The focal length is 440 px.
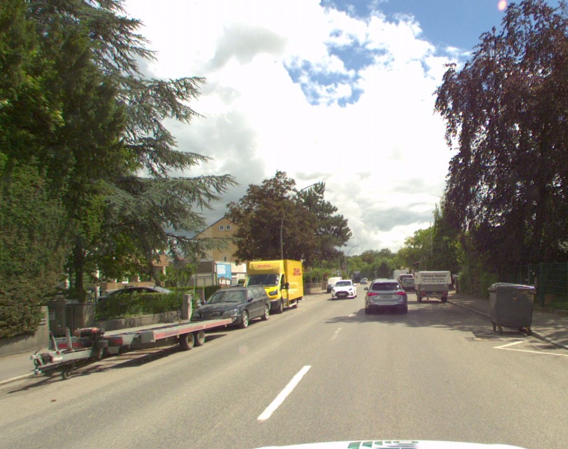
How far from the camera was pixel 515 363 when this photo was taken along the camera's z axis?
659 cm

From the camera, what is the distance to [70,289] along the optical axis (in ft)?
52.3

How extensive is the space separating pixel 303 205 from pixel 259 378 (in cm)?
4365

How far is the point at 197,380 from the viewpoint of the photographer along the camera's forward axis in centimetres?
706

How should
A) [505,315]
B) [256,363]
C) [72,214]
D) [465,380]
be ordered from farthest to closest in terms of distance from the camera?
[72,214] → [505,315] → [256,363] → [465,380]

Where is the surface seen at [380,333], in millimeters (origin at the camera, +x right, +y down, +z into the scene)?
(2613, 2863, 11181)

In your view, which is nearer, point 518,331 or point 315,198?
point 518,331

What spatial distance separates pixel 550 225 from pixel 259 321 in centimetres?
1235

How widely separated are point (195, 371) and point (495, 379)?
5.10m

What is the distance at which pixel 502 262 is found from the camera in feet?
58.9

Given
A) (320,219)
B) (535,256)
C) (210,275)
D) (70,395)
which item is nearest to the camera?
(70,395)

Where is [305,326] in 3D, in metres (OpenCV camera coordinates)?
(0.80, 3.31, 14.24)

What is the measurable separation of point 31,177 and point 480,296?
72.0ft

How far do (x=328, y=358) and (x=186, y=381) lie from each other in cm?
250

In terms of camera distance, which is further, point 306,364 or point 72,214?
point 72,214

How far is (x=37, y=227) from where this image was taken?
1195 cm

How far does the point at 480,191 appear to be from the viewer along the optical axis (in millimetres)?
19568

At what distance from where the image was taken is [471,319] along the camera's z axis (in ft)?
46.3

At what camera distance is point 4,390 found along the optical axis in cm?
797

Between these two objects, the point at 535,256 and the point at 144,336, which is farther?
the point at 535,256

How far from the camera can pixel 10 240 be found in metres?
11.3

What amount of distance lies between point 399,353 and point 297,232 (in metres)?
34.3

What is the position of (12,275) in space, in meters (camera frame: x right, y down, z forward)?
(-5.95, 1.22, 11.40)
